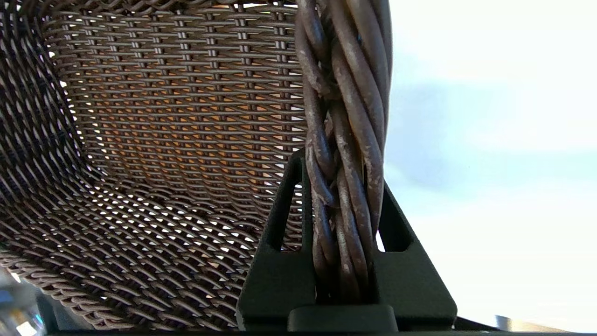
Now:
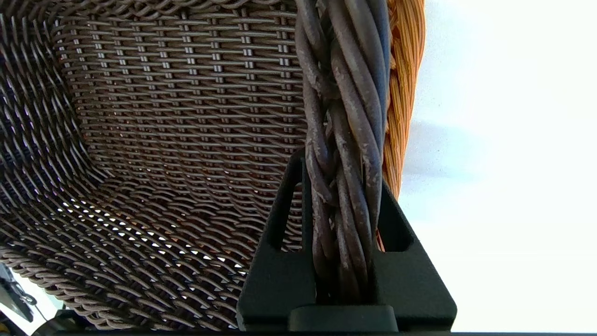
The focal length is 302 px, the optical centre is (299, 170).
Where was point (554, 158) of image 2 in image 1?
[403, 111]
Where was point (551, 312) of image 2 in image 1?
[446, 231]
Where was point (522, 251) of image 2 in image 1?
[411, 184]
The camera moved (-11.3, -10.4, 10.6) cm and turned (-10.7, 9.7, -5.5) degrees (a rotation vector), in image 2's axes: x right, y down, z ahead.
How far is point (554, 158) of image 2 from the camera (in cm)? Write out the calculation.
Same point in image 1: (403, 111)
Lens distortion: small
With the camera's turn undone = (403, 111) rotated by (10.7, -9.7, 5.5) degrees = (360, 62)
Parallax in x = 360 - 554 = -194 px
Pixels from centre = 360 - 299 = 61 px
Depth = (focal length * move right - pixels from centre * move ahead) / parallax = (302 * (-11.3) - 61 * 10.6) / (-194) = (-3412.6 - 646.6) / (-194) = -4059.2 / (-194) = 20.9 cm
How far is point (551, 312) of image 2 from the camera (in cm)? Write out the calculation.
Same point in image 1: (446, 231)
Lens distortion: small
With the camera's turn undone = (446, 231) rotated by (10.7, -9.7, 5.5) degrees = (381, 182)
Parallax in x = 381 - 551 = -170 px
Pixels from centre = 381 - 299 = 82 px
Depth = (focal length * move right - pixels from centre * move ahead) / parallax = (302 * (-11.3) - 82 * 10.6) / (-170) = (-3412.6 - 869.2) / (-170) = -4281.8 / (-170) = 25.2 cm
